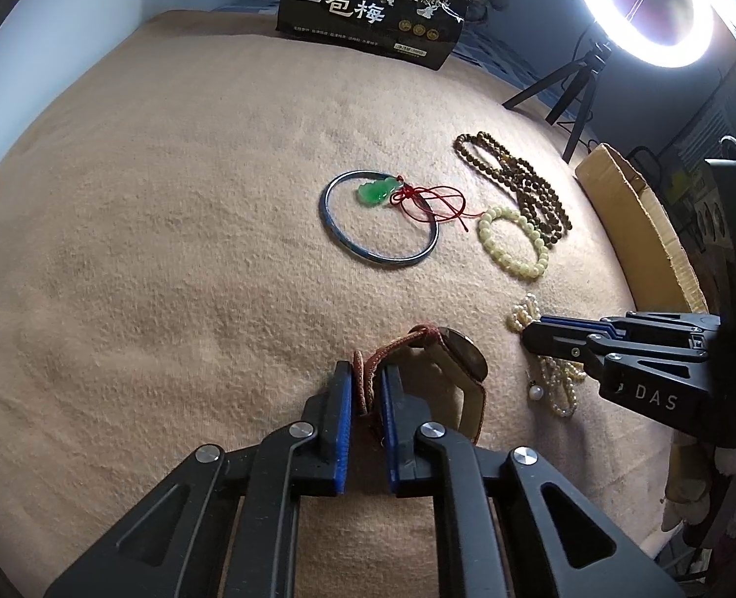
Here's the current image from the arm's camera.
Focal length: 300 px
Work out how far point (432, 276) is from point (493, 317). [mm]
approximately 42 millimetres
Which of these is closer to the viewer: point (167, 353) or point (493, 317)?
point (167, 353)
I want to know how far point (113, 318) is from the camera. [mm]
approximately 100 millimetres
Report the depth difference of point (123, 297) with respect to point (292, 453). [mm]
approximately 36 millimetres
